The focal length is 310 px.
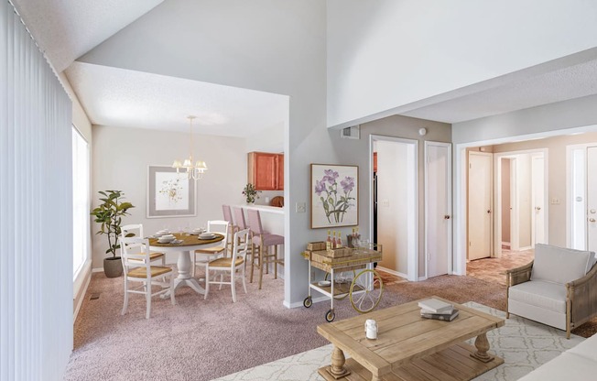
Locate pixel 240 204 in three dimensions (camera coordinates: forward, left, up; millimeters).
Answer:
(6891, 1298, -317)

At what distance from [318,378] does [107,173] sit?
16.8 feet

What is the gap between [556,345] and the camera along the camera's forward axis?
288 cm

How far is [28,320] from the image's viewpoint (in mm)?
1656

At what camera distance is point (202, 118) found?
505 centimetres

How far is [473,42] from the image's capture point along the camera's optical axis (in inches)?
97.7

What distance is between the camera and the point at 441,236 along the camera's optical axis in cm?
530

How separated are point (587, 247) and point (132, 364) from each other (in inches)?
264

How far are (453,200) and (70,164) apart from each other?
542cm

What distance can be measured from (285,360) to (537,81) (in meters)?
3.74

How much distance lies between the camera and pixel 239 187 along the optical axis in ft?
22.7

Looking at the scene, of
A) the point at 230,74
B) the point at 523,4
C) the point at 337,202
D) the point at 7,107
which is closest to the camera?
the point at 7,107

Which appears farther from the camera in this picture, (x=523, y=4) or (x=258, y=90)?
(x=258, y=90)

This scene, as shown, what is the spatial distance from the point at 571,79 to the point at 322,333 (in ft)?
11.7

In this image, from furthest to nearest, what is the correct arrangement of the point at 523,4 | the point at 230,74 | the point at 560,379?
1. the point at 230,74
2. the point at 523,4
3. the point at 560,379

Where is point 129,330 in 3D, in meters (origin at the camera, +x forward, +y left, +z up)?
(3.22, 1.76, -1.46)

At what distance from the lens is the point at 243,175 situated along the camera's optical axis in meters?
6.95

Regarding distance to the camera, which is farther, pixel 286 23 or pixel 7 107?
pixel 286 23

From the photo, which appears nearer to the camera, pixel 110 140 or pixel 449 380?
pixel 449 380

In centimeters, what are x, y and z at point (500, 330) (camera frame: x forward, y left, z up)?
(321, -210, -145)

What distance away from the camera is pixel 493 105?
13.9 ft

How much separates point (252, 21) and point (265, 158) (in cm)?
369

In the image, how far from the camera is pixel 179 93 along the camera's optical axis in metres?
3.69
